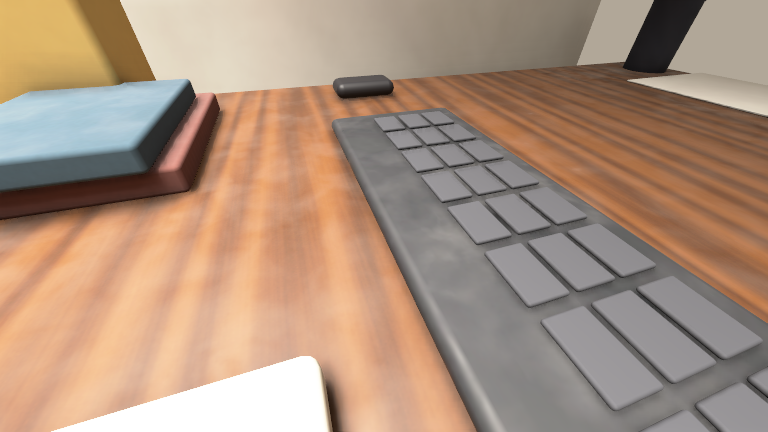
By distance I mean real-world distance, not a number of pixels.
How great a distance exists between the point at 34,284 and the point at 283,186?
18.5 centimetres

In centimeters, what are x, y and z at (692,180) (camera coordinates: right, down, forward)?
(33.0, -3.8, 30.7)

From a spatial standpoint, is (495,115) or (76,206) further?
(495,115)

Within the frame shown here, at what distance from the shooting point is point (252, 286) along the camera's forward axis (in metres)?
0.196

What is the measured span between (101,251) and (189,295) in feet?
0.322

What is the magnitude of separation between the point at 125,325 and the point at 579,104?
0.659 m

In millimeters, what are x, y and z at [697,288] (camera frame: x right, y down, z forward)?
(190, 44, 174)

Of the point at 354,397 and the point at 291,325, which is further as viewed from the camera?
the point at 291,325

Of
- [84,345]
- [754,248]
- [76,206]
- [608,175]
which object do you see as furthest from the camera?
[608,175]

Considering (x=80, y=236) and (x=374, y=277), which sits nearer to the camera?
(x=374, y=277)

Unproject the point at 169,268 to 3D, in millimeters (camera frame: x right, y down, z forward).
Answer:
(-156, 38, 208)

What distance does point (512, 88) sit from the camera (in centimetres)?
58.9

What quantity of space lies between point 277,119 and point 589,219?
42.3 cm

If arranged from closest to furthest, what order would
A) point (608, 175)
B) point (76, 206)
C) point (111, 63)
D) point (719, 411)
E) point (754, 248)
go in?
1. point (719, 411)
2. point (754, 248)
3. point (76, 206)
4. point (608, 175)
5. point (111, 63)

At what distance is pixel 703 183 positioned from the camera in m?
0.302

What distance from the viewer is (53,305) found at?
0.603 feet

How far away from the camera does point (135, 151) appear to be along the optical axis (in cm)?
24.1

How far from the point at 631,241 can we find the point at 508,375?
0.150 metres

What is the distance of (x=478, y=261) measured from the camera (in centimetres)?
19.0

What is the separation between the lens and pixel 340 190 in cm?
28.9

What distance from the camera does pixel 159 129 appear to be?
0.948 ft

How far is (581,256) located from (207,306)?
0.245m

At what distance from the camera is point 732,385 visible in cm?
12.8
